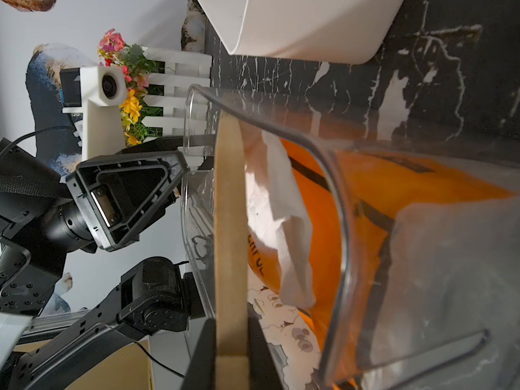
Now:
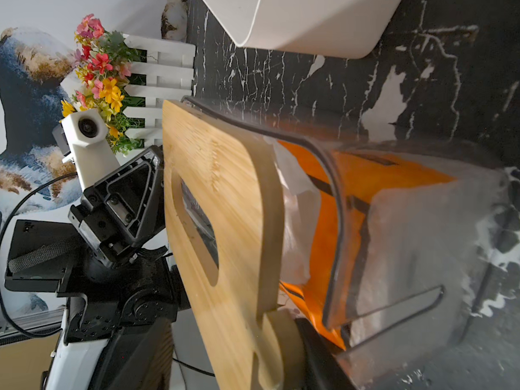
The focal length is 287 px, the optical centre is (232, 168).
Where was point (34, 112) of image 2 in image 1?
[61, 121]
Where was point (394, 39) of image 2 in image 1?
[397, 42]
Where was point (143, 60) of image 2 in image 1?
[161, 71]
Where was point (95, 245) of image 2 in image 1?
moved
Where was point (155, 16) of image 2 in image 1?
[176, 29]
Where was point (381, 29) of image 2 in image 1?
[382, 32]
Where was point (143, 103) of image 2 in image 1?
[161, 113]
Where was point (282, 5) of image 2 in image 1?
[271, 12]
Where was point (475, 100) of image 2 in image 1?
[480, 105]
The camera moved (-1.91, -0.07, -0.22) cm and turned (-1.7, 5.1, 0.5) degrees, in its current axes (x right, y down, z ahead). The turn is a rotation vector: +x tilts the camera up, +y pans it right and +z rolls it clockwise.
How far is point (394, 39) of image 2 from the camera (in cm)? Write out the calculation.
Match in image 1: (397, 42)
Lens distortion: small, but non-square pixels can throw off triangulation
Depth: about 17.7 cm
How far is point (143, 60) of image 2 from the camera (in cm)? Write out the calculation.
Match in image 1: (161, 71)
Lens distortion: small, but non-square pixels can throw off triangulation
Depth: about 49.3 cm
